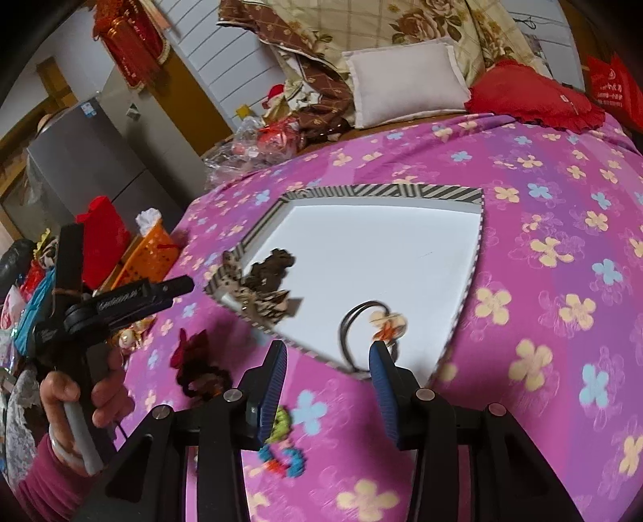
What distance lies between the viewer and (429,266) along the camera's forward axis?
233 mm

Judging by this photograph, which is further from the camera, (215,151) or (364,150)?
(215,151)

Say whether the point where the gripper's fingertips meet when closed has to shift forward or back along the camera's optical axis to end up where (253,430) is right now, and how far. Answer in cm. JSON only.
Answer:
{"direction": "back", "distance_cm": 6.3}

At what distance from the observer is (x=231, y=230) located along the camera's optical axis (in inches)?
20.64

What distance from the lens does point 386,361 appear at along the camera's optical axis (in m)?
0.094

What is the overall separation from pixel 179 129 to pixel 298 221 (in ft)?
4.454

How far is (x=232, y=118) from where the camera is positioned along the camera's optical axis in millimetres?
1014

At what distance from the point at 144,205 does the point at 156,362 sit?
3.875 ft

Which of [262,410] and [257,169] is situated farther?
[257,169]

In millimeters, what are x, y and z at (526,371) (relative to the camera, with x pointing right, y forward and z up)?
(154, 133, -65)

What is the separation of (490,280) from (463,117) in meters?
0.429

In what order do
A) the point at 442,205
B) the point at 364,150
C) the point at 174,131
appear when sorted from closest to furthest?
the point at 442,205 < the point at 364,150 < the point at 174,131

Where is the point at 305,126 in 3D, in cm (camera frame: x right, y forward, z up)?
(-6.6, 74.3, 56.2)

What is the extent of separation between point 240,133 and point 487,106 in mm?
912

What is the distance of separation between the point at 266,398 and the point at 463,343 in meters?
0.164

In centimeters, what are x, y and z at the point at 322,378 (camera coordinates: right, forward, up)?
(-0.2, 21.5, -8.5)

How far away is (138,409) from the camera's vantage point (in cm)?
30.6

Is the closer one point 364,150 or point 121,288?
point 121,288

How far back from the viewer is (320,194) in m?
0.375

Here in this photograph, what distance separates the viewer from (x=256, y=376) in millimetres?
90

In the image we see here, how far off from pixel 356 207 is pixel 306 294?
0.155 metres

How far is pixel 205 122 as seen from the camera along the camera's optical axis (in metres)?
1.030

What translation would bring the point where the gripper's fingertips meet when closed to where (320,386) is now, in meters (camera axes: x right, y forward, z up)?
(-0.004, 0.082, -0.054)

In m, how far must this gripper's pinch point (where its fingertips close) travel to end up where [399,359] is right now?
0.091

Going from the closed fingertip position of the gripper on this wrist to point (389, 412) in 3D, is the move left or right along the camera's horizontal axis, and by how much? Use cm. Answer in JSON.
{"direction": "right", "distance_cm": 2.0}

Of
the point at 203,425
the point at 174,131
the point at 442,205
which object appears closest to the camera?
the point at 203,425

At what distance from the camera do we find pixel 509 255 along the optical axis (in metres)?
0.196
